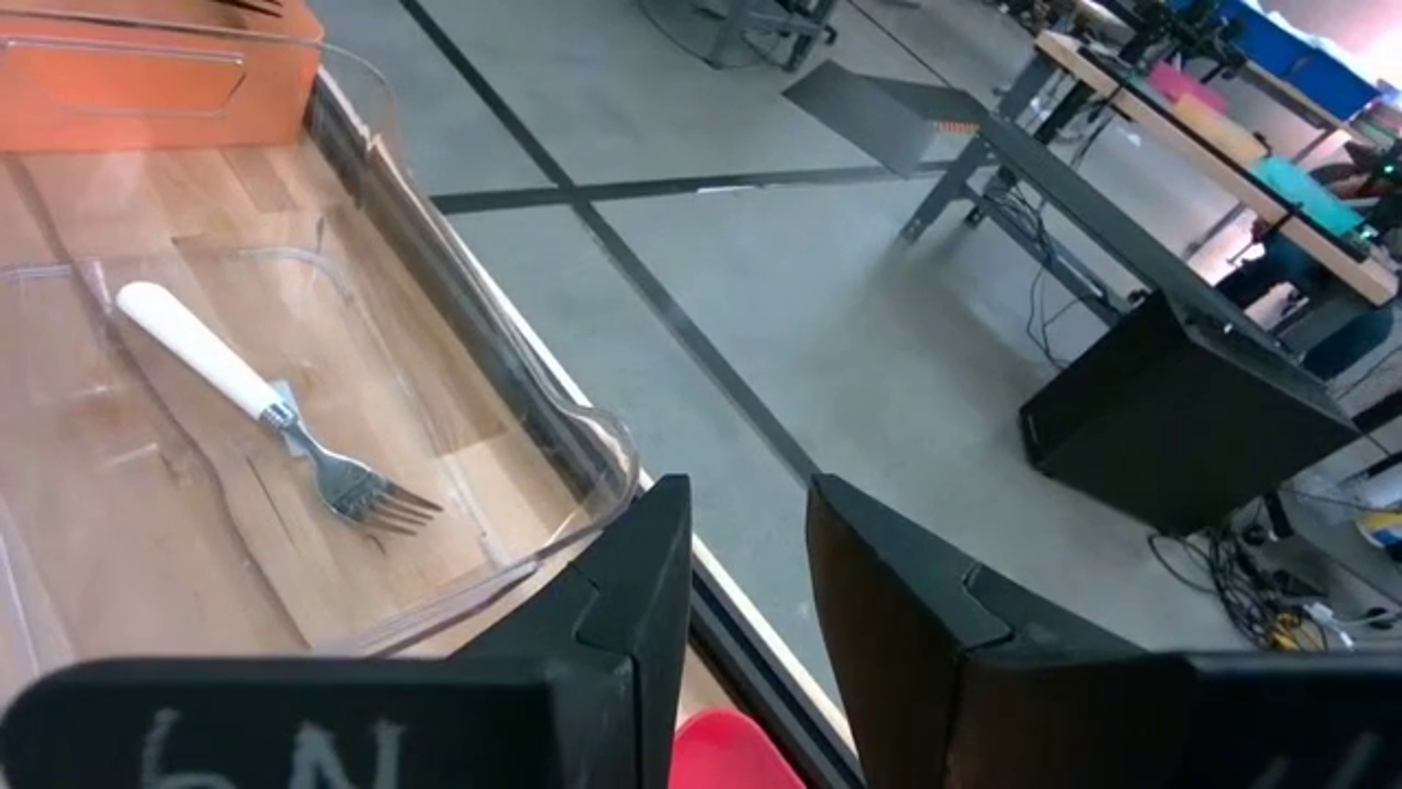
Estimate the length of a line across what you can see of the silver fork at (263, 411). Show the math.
Physical size ≈ 15.8 cm
Endpoints: (118, 296), (413, 531)
Apparent size = √((413 - 118)² + (531 - 296)²) = 377 px
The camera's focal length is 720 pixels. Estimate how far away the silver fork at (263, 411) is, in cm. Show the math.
Distance from the camera = focal length · physical size / apparent size = 720 · 15.8 / 377 = 30.2 cm
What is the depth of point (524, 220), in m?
1.795
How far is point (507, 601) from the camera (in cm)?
29.3
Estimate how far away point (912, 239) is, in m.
2.738
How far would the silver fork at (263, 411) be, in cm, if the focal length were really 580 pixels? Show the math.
Distance from the camera = focal length · physical size / apparent size = 580 · 15.8 / 377 = 24.3 cm
